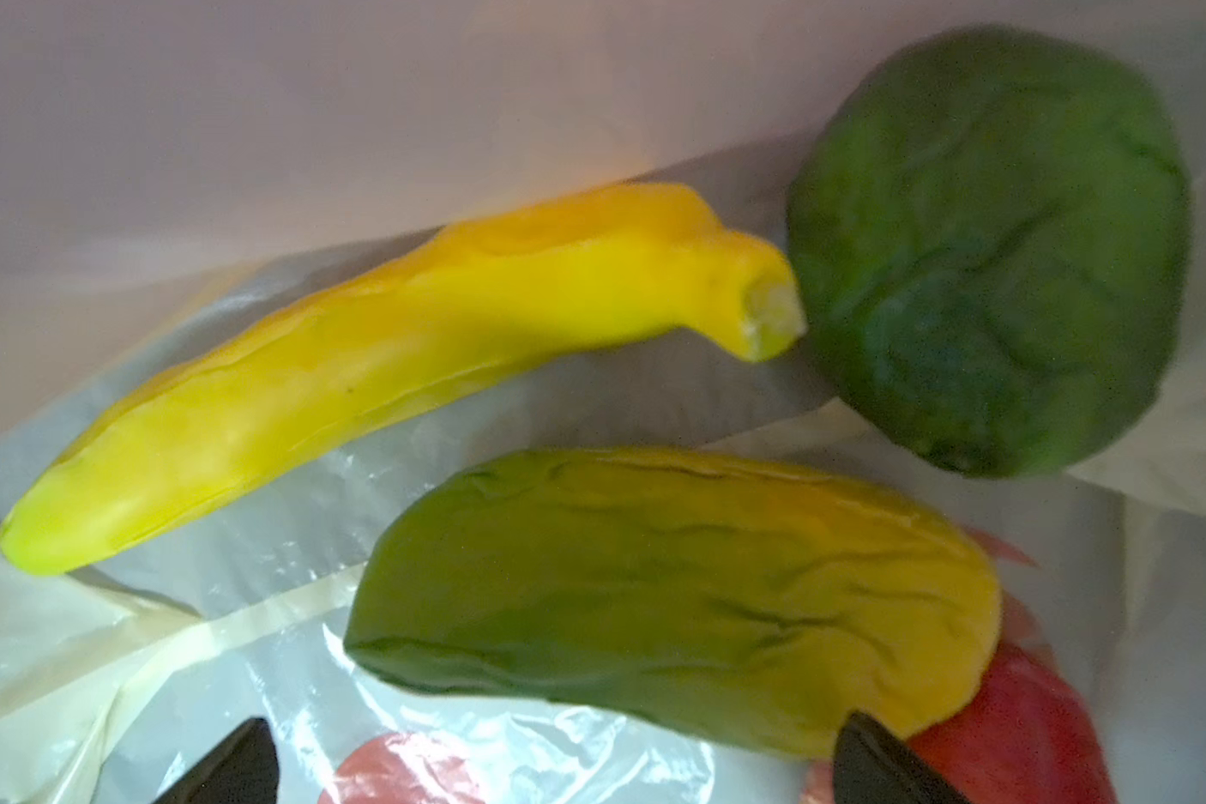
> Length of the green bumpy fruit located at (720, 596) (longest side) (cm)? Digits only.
12.4
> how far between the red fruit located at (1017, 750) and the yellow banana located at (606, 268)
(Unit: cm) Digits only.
11.6
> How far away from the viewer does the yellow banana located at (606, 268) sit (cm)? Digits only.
11.0
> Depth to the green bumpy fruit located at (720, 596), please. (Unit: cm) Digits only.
11.0
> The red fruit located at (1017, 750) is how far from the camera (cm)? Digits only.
10.9
